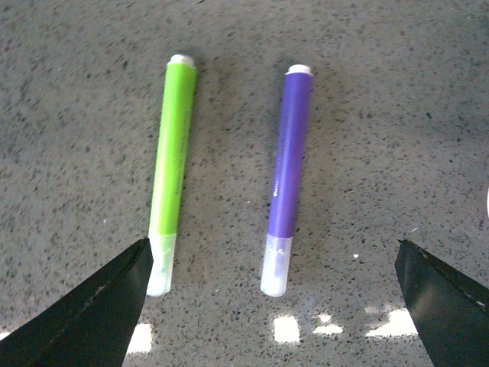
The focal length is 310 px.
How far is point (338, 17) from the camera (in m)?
0.179
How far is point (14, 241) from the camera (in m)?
0.170
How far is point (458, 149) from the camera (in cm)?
19.0
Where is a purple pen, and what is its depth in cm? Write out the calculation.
Location: (298, 84)
Endpoints: (273, 296), (300, 65)
Span in the image = √((300 - 273)² + (296 - 65)²) = 233 px
Real span ≈ 13.1 cm
Distance = focal length · real span / span in the image = 310 · 13.1 / 233 = 17.4 cm
